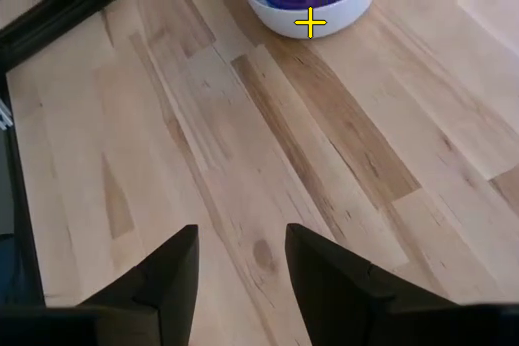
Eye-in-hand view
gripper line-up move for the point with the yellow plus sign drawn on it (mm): 83 right and 93 up
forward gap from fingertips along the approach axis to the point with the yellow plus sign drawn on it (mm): 268
